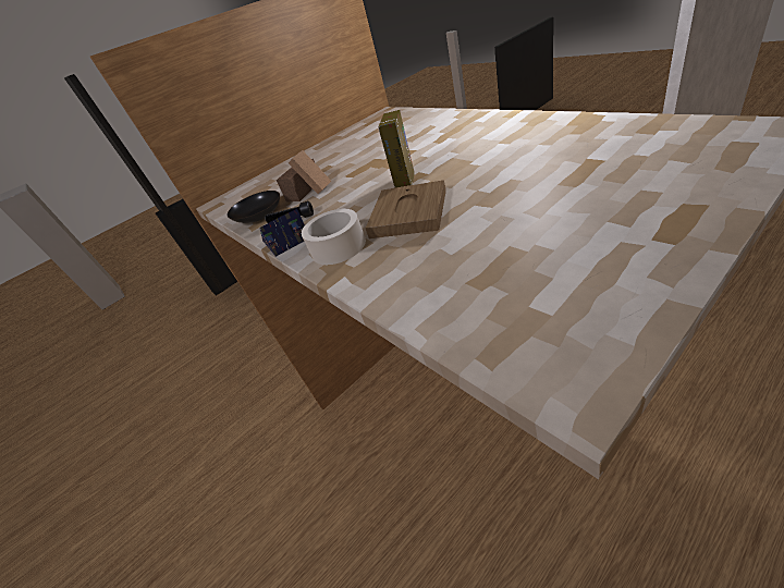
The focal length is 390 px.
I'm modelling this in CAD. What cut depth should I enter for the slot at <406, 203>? 0.005 metres
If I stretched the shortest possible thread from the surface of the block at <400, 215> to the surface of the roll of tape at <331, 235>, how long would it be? 0.006 metres
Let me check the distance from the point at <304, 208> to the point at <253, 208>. 0.192 metres
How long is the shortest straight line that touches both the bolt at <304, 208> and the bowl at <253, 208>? 0.014 metres
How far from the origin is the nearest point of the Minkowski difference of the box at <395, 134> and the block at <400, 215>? 0.026 metres
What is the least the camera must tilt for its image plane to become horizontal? 52 deg
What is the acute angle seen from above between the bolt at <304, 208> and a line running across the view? 1 deg
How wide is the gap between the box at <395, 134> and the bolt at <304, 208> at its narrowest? 0.177 metres
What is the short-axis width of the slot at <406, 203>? 0.037 metres
